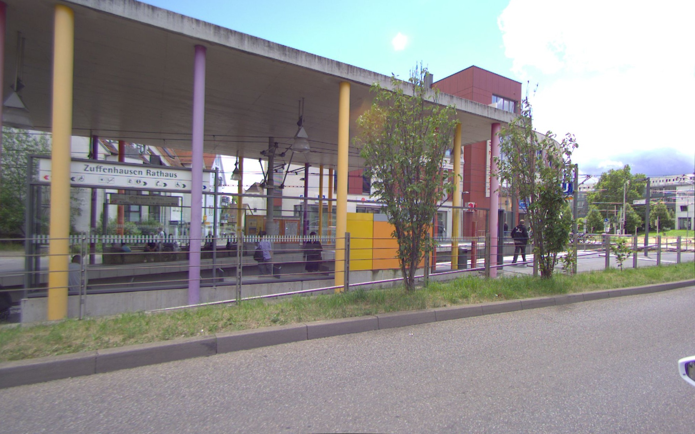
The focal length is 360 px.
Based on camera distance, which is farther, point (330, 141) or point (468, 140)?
point (330, 141)

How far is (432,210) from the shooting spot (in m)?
6.23

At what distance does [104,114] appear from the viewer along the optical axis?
537 inches

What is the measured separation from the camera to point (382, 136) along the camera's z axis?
643 cm

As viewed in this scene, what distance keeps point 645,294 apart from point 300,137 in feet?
30.6

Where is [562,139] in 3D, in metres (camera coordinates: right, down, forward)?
(4.78, -1.75, 8.02)

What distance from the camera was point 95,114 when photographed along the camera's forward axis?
13768mm

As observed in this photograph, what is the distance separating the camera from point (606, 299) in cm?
715

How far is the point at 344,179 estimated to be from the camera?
30.2ft

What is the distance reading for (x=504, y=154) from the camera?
27.6 ft

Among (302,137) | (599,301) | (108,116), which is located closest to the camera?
(599,301)

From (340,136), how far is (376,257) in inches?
136

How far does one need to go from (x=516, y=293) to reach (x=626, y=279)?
4.47m

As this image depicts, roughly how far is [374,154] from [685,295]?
25.4 ft

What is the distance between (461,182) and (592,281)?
1098 inches

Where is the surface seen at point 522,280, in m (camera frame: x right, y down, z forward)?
(3.74, 1.26, 7.73)

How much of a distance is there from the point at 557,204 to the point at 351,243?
17.0 feet

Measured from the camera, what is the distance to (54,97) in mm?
6350

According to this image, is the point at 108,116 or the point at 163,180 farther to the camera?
the point at 108,116

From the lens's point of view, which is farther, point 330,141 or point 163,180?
point 330,141

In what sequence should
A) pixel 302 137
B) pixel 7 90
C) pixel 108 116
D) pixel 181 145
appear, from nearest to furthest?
1. pixel 7 90
2. pixel 302 137
3. pixel 108 116
4. pixel 181 145

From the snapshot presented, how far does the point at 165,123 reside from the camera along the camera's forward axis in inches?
575

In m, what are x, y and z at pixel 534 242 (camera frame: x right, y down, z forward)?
(4.36, 0.53, 8.42)
